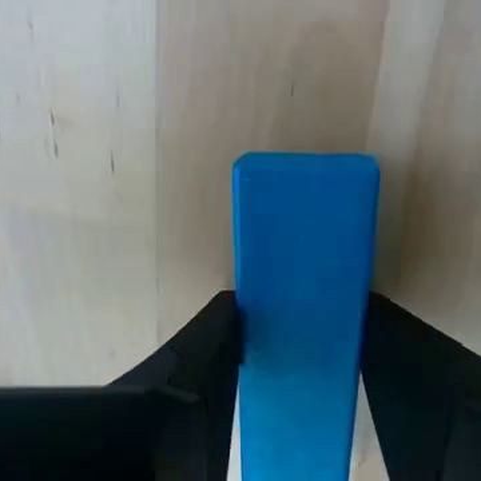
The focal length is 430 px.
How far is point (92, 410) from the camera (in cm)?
3.5
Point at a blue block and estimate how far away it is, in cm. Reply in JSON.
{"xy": [306, 194], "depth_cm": 8.2}
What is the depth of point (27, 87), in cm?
9.4
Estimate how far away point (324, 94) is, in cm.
8.7
